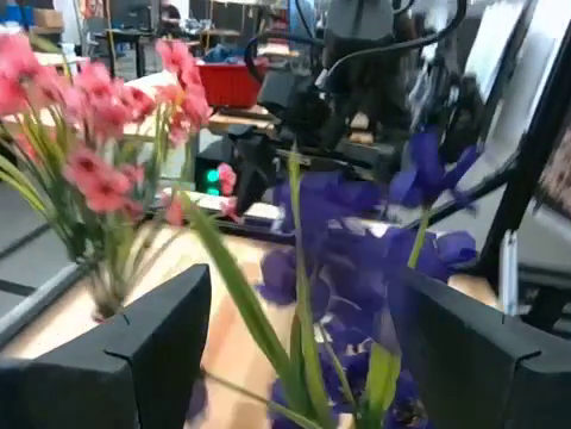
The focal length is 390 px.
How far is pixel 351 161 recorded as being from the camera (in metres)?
0.349

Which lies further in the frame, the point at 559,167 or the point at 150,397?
the point at 559,167

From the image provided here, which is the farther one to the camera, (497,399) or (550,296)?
(550,296)

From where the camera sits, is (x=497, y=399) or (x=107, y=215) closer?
(x=497, y=399)

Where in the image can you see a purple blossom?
(357,257)

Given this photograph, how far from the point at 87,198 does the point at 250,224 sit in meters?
0.569

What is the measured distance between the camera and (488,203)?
737 mm

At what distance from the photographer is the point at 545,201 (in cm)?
335.2

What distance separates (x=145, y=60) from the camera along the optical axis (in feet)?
15.908

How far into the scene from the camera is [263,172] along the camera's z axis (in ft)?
1.341

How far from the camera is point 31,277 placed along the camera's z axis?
191.3 centimetres

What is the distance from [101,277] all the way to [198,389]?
0.195 meters

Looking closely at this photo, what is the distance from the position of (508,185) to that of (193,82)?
0.595 m

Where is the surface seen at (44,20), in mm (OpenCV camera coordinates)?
(-2736, -2195, 4231)

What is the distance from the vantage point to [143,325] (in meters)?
0.067

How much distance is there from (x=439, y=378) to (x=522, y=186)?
28.76 inches

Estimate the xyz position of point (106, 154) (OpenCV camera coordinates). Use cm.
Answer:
(-14.8, -4.9, 31.1)

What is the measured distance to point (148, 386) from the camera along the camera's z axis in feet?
0.204
